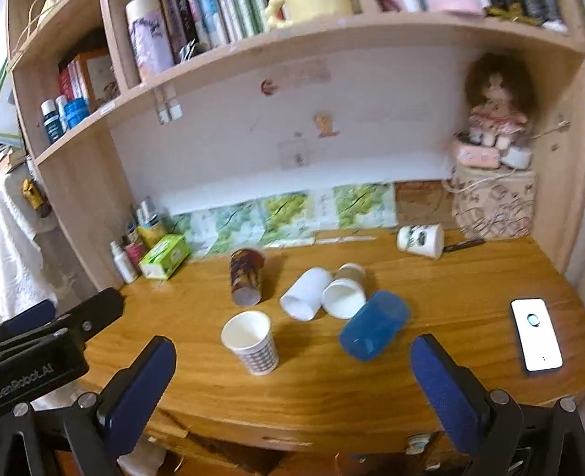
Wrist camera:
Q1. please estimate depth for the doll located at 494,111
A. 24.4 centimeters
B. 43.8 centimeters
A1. B

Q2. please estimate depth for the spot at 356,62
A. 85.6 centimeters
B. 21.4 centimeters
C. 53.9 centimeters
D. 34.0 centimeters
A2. C

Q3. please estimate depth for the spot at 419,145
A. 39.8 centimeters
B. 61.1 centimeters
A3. B

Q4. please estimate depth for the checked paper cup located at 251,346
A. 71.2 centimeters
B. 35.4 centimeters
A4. B

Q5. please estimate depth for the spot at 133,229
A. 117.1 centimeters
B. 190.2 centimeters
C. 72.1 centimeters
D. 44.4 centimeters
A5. C

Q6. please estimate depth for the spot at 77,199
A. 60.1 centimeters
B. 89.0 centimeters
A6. A

